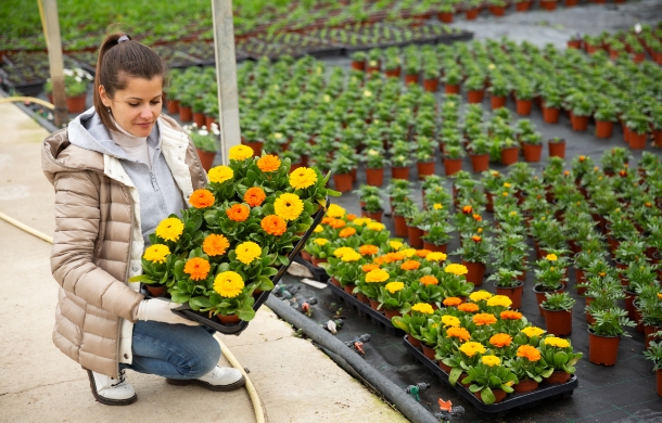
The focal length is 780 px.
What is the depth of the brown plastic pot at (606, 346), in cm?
391.0
